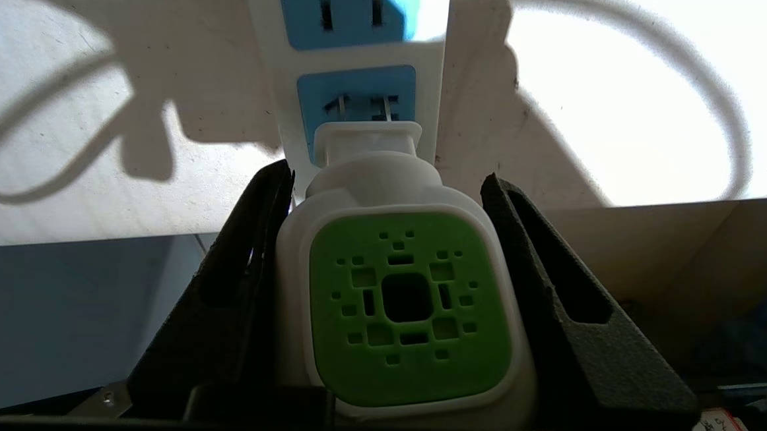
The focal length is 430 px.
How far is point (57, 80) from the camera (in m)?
0.140
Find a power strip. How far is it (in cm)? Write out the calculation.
Location: (352, 42)
Endpoints: (271, 80), (445, 38)
Size in pixels = √((445 − 271)² + (80 − 38)²) = 179 px
Actual size ≈ 5.0 cm
Distance = focal length × actual size ÷ size in pixels = 430 × 5.0 ÷ 179 = 12.0 cm
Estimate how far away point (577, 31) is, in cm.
14.5
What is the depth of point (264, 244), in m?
0.093
